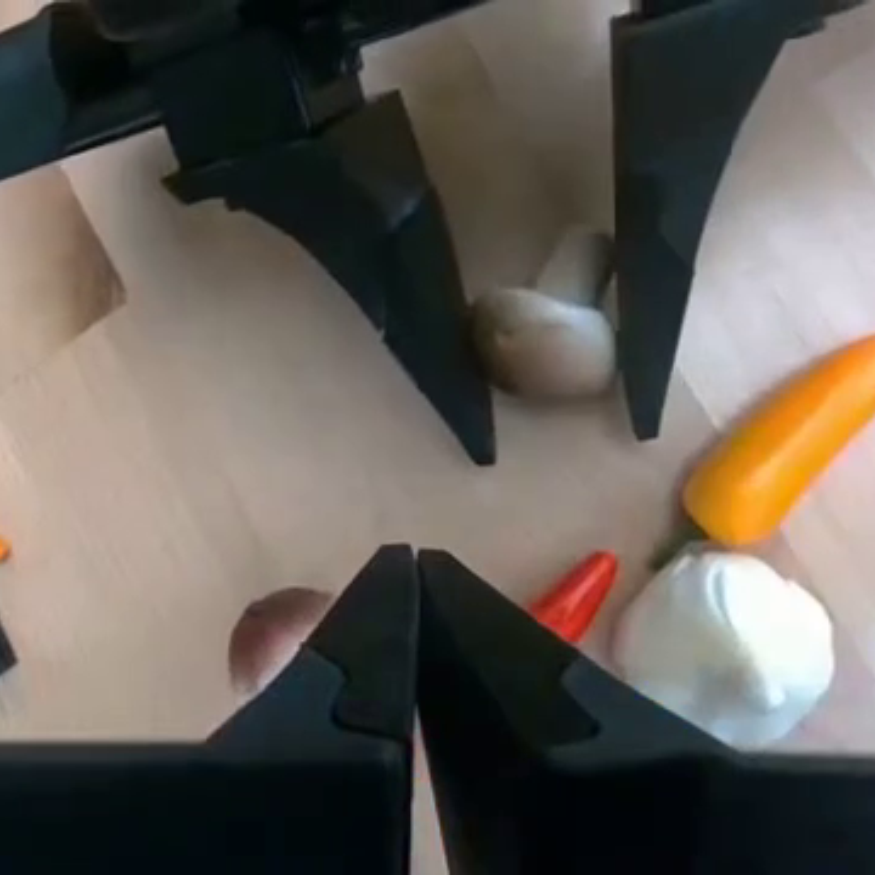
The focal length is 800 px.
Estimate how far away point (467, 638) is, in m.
0.079
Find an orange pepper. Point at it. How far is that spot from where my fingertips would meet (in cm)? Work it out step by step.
Where the fingertips would meet: pixel (423, 579), depth ≈ 10.9 cm
Orange pepper: pixel (749, 482), depth ≈ 13.9 cm
Ahead = object depth − fingertip depth = 13.9 − 10.9 = 3.0 cm
Right of the fingertips ≈ 6.1 cm
Down from the fingertips ≈ -1.2 cm
Total distance = √(ahead² + right² + down²) = √(3.0² + 6.1² + (-1.2)²) = 6.9 cm
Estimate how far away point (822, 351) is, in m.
0.148
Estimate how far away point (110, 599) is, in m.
0.189
